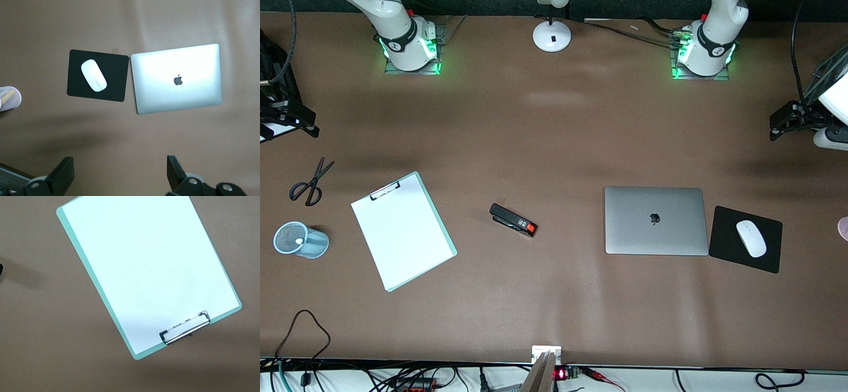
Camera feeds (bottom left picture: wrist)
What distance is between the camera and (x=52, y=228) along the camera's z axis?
57.8 cm

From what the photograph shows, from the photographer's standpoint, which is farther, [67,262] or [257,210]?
[67,262]

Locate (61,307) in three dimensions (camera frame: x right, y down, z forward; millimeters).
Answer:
(-124, 25, 586)

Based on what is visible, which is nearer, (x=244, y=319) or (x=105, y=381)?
(x=244, y=319)

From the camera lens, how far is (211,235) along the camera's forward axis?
525 millimetres

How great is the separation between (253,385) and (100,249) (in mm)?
374

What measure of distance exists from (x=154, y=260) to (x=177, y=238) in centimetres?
5.5

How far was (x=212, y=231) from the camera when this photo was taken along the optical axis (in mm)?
524

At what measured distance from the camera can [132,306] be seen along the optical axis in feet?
1.834

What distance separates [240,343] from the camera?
0.527 metres

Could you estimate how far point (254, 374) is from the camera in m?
0.526

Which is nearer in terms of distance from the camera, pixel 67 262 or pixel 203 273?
pixel 203 273

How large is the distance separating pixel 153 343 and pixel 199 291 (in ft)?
0.417

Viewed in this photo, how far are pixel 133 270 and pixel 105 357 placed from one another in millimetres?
171

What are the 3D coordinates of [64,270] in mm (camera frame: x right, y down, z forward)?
(-116, -42, 579)

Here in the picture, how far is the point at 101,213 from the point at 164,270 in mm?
152

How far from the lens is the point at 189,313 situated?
1.768 ft

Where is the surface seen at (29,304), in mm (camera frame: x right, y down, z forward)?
(-184, 20, 597)

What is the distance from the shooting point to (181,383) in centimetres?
55.3

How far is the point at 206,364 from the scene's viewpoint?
0.542 metres

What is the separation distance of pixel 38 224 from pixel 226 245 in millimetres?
341
